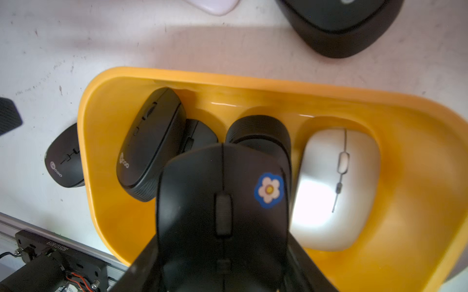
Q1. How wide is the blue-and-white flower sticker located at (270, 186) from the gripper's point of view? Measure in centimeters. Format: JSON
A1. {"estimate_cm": 1.4}

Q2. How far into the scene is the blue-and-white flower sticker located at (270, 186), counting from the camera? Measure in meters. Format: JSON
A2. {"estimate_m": 0.077}

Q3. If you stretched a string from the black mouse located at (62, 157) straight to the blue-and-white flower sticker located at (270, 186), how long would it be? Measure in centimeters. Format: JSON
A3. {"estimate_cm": 24.8}

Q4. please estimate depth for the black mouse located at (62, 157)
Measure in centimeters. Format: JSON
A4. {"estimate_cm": 19.6}

